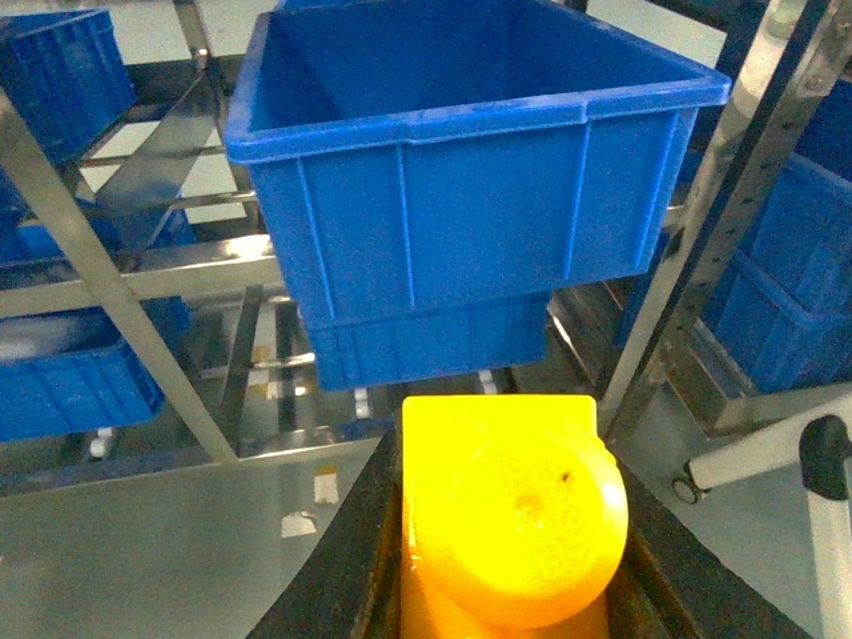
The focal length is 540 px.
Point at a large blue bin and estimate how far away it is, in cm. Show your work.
Pixel: (459, 187)
Edges: (250, 176), (725, 97)
Span in pixels = √((725 - 250)² + (176 - 97)²) = 482 px
Physical span ≈ 33.3 cm
Distance from the camera = focal length × physical span / span in pixels = 540 × 33.3 / 482 = 37.3 cm
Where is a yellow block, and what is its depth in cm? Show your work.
Pixel: (513, 511)
Edges: (404, 512), (627, 512)
Span in pixels = 627 - 404 = 223 px
Physical span ≈ 2.9 cm
Distance from the camera = focal length × physical span / span in pixels = 540 × 2.9 / 223 = 7.0 cm
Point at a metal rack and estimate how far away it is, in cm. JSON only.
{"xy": [113, 313], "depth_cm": 59.1}
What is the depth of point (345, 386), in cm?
94.8
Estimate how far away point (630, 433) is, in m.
1.138
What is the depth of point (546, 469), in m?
0.070
